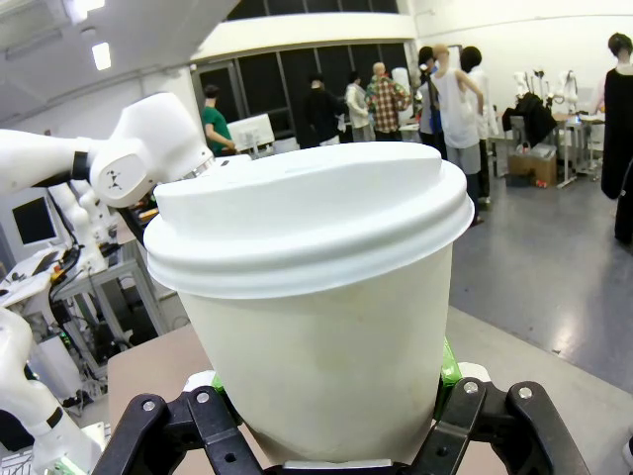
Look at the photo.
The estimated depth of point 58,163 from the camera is 0.44 meters.
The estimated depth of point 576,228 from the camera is 2.77 meters.
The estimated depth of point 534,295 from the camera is 2.09 meters.
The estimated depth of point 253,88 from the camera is 5.85 meters.
